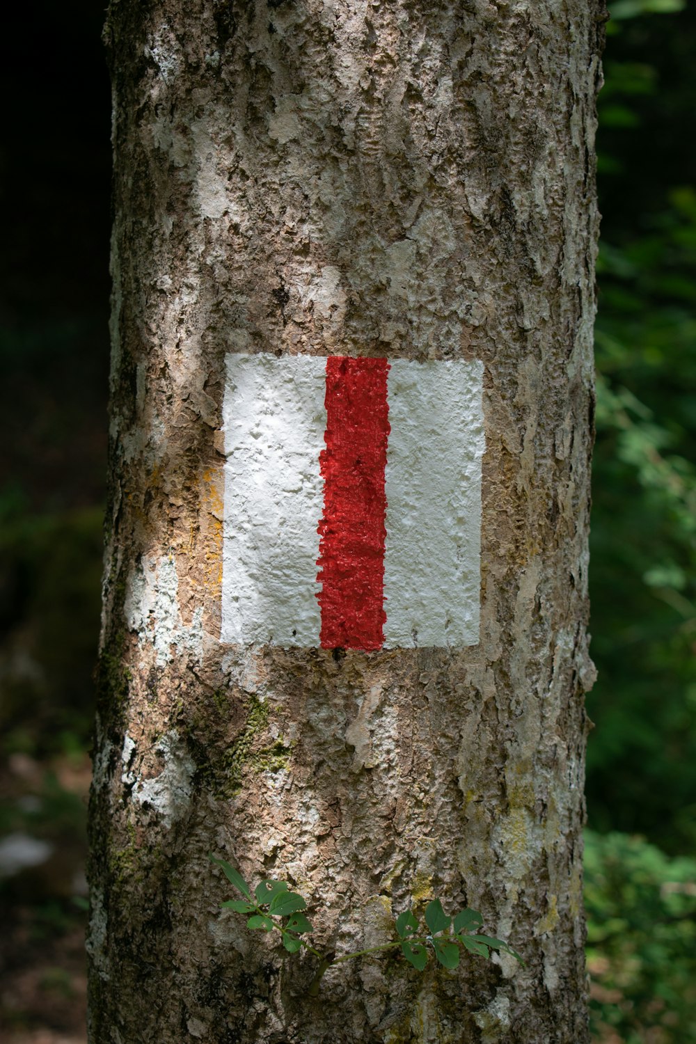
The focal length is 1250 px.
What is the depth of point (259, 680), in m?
0.628
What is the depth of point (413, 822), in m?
0.630
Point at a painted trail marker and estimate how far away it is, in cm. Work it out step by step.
Pixel: (353, 502)
Edge pixels: (349, 358), (357, 649)
Span in the image = sqrt((357 - 349)**2 + (649 - 358)**2) = 291 px
Real span ~ 14.5 cm
Depth = focal length * real span / span in the image = 1250 * 14.5 / 291 = 62.3 cm
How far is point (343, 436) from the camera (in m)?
0.621
